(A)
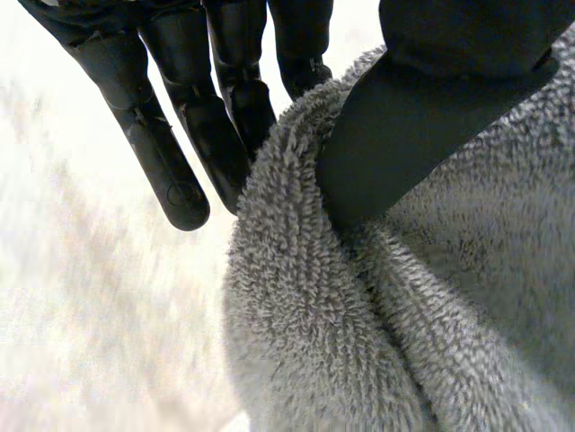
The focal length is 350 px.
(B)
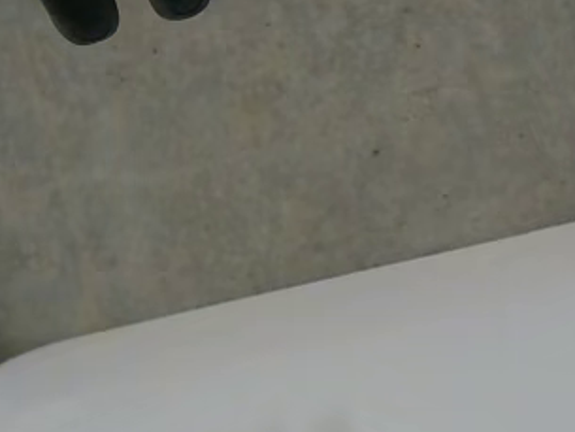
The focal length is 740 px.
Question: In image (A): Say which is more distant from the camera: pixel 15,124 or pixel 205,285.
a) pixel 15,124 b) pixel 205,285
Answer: b

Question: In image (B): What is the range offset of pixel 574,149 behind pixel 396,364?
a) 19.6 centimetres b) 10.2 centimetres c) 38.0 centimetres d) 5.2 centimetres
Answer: a

